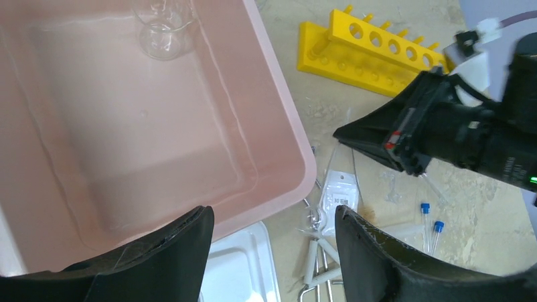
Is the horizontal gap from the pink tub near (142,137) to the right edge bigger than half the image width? Yes.
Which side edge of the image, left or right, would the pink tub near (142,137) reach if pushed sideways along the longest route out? Right.
